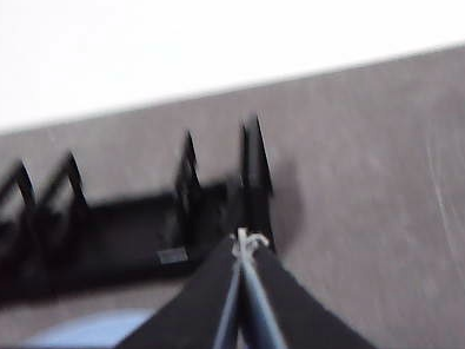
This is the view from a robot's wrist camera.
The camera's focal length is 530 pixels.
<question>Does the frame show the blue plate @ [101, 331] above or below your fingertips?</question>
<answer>Below</answer>
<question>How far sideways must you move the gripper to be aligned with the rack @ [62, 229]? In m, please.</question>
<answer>0.164 m to the left</answer>
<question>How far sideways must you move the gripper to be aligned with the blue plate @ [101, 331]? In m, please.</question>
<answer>0.100 m to the left</answer>
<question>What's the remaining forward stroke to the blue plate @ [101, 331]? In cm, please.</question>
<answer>18.3 cm</answer>
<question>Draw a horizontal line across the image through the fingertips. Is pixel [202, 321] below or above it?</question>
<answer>Below</answer>
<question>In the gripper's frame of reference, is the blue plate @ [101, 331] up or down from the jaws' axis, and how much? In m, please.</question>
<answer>0.182 m down</answer>
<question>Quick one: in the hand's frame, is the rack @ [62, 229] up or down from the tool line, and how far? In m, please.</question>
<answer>0.169 m down</answer>
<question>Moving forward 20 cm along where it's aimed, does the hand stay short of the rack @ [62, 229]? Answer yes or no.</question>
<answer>Yes</answer>
